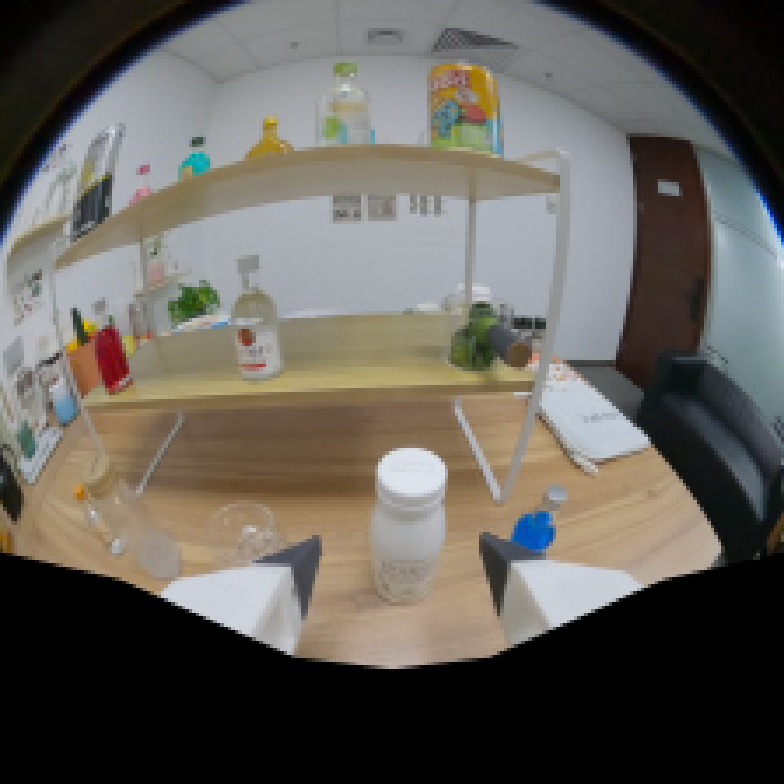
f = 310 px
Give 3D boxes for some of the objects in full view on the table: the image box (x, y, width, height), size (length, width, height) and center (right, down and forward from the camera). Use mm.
1. white plastic bottle: [371, 448, 77, 154], [44, 41, 153], [9, 111, 195] mm

